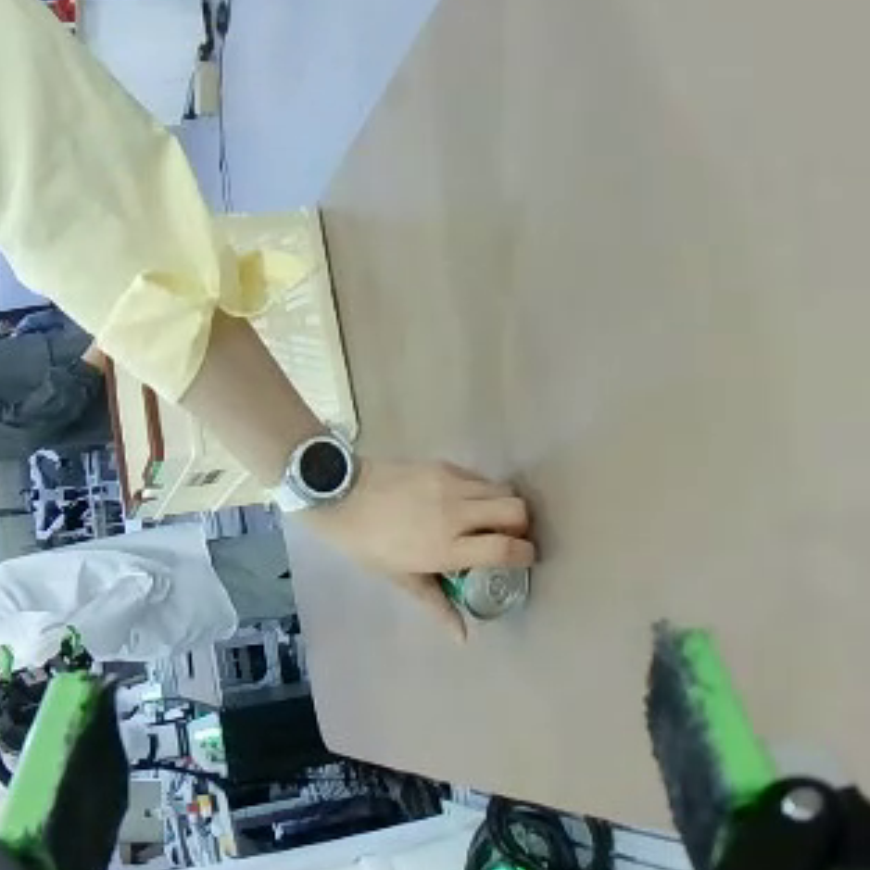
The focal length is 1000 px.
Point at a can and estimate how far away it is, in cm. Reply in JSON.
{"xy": [487, 593], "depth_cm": 68.0}
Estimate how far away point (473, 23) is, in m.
0.668
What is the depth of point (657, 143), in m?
0.498
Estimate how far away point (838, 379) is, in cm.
39.9
